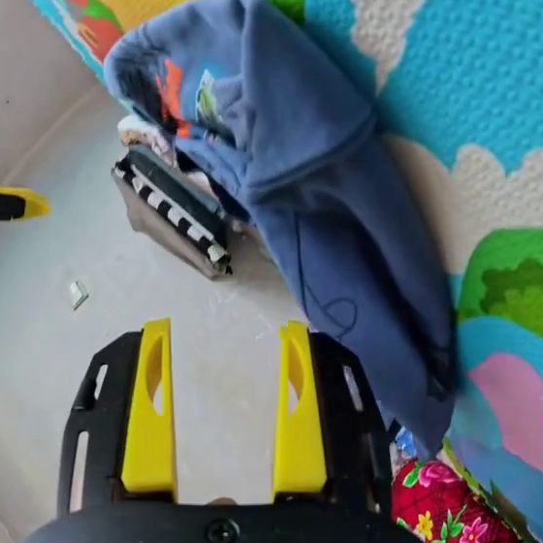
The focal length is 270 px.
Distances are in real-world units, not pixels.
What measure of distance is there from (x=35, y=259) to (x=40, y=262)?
4.6cm

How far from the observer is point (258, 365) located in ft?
3.226

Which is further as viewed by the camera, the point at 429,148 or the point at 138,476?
the point at 429,148

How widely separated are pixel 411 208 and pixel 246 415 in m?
0.984

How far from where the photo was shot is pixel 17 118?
101.1 cm

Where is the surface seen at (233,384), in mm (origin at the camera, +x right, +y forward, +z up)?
(-139, 964, -424)

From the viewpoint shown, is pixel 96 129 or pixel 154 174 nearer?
pixel 154 174

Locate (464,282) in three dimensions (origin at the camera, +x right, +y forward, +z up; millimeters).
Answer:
(143, 176, -3)

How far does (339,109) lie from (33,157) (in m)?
1.955

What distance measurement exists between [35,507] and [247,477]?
130.4cm

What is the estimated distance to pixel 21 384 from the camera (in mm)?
913

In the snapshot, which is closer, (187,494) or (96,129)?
(187,494)

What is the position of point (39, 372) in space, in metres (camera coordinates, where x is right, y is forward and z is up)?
(-1.109, 0.935, -0.453)

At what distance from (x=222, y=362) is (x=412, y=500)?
80.0 cm

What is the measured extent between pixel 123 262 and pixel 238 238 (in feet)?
1.657

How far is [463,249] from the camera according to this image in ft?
0.526

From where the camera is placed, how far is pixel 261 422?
0.930 meters

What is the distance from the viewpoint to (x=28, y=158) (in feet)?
3.987

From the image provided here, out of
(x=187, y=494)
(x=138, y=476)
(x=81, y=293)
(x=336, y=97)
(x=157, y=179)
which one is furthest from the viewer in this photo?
(x=81, y=293)

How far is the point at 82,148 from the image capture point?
120.5cm

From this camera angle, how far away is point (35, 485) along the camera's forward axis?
77.4cm

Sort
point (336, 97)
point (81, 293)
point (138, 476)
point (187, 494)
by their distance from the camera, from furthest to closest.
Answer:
point (81, 293), point (187, 494), point (336, 97), point (138, 476)

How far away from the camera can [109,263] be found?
1.062 m
